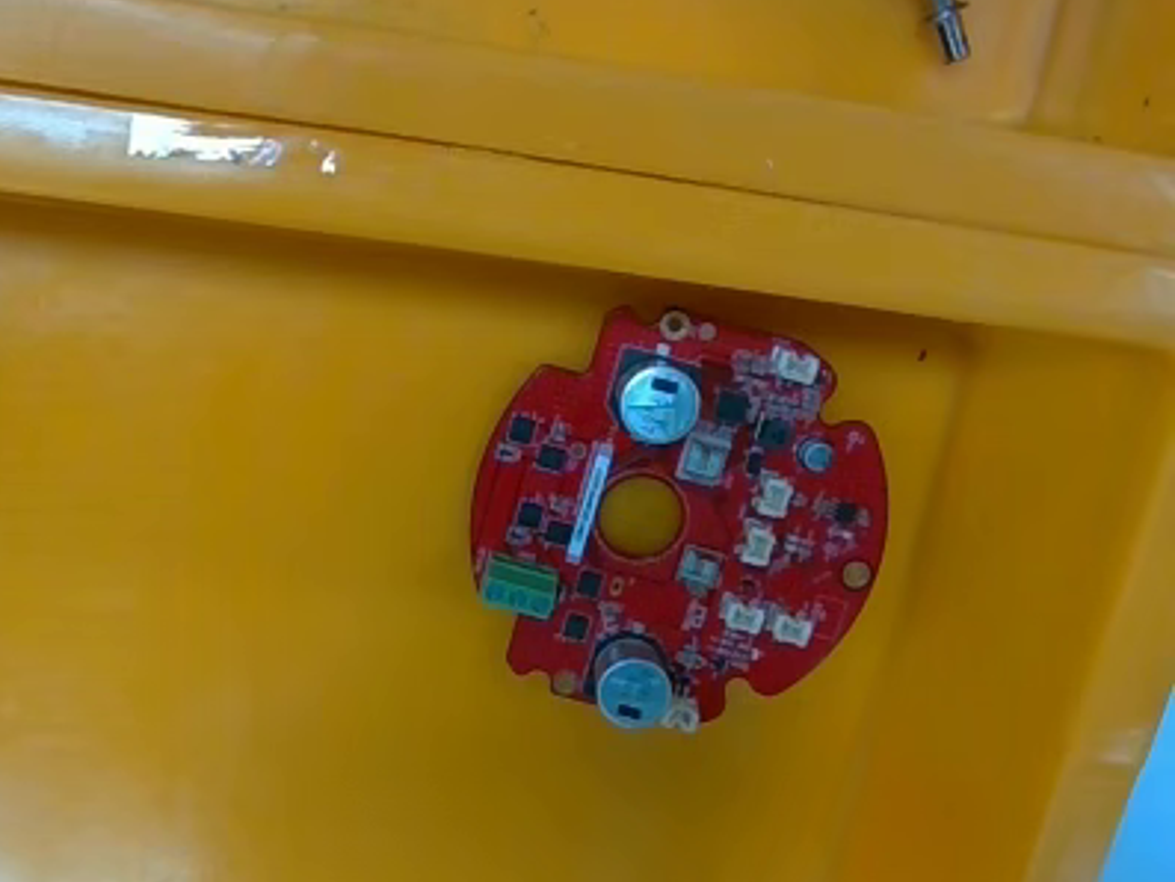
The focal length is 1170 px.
- Which way does the round red circuit board near 782,534 need to move relative to the camera to reach the adjoining yellow plastic bin near 167,164, farther or closer?
= closer
- Is the round red circuit board near 782,534 narrow enough for the jaws at an opening of 0.05 meters? Return a boolean.
= false
- If the round red circuit board near 782,534 were picked up and set down at the adjoining yellow plastic bin near 167,164, which way would it have moved across the image: left or right?
= left
